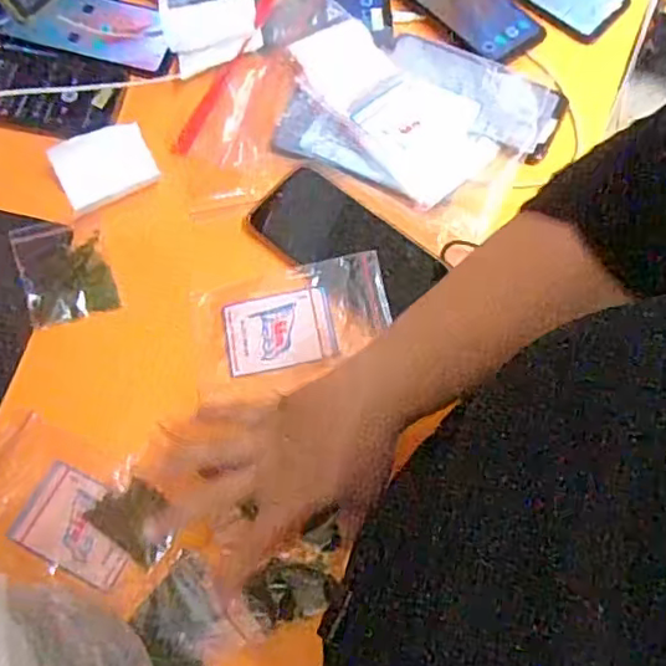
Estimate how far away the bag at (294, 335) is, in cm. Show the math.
Edge pixels: (199, 360), (389, 304)
Actual span: about 15.6 cm
Span in the image = sqrt((389 - 199)^2 + (360 - 304)^2) = 198 px
Focal length: about 700 px
Distance = focal length * actual span / span in the image = 700 * 15.6 / 198 = 55.2 cm
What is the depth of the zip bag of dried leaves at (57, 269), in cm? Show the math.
Edge pixels: (44, 222), (71, 321)
Actual span: about 8.4 cm
Span in the image = sqrt((71 - 44)^2 + (321 - 222)^2) = 103 px
Distance = focal length * actual span / span in the image = 700 * 8.4 / 103 = 57.1 cm
